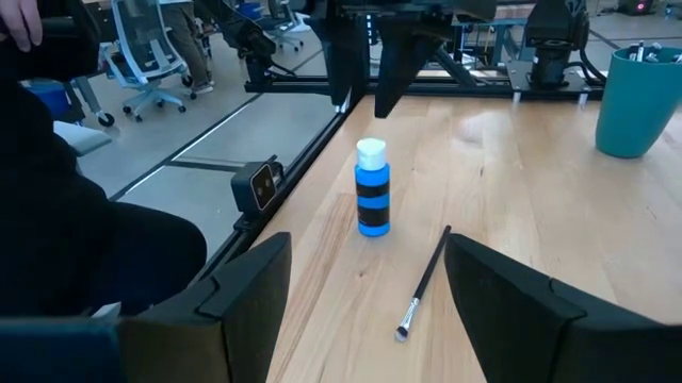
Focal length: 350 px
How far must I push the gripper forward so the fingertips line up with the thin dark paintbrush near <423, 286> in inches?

6.1 in

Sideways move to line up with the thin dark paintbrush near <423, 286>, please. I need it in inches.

2.4 in to the right

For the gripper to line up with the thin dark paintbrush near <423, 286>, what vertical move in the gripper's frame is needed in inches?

5.0 in down

